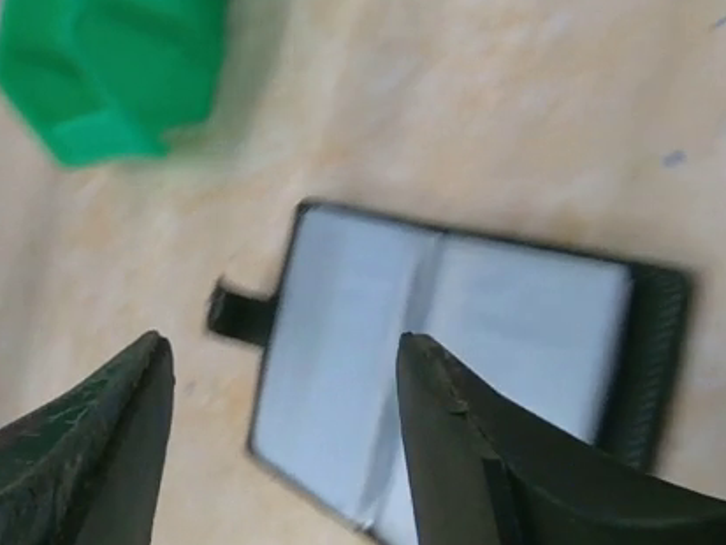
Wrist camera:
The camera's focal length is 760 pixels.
Operator: Estimate the true distance between the spot at (702, 125) and the spot at (661, 412).
1. 3.9 cm 2. 7.0 cm 3. 2.2 cm
Robot: 2
Operator: Please tell me the depth of the spot at (384, 155) as seen from the camera.
1. 3.0 cm 2. 12.9 cm 3. 27.0 cm 4. 6.2 cm
Robot: 3
Operator: Which is the more faraway one, the spot at (366, 530) or the spot at (693, 43)?
1. the spot at (366, 530) 2. the spot at (693, 43)
Robot: 1
Operator: Which has the larger distance to the camera, the spot at (702, 125) or the spot at (55, 71)?
1. the spot at (702, 125) 2. the spot at (55, 71)
Robot: 2
Operator: Depth to the spot at (661, 412), please.
1. 18.7 cm 2. 9.5 cm
Robot: 1
Operator: What's the range from the camera to the spot at (646, 447)?
1. 39.5 cm 2. 18.7 cm 3. 8.8 cm
Robot: 2
